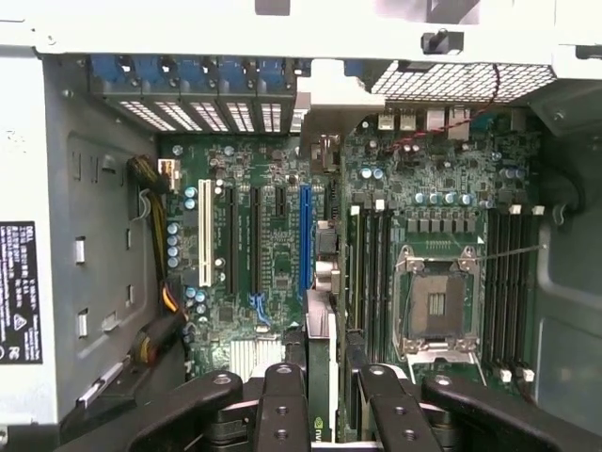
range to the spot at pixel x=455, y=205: 31.7 centimeters
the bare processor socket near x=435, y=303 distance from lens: 32.1 centimeters
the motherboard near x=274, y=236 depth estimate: 31.0 centimeters
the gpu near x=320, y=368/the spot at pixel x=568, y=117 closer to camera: the gpu near x=320, y=368
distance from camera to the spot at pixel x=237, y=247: 30.8 centimeters
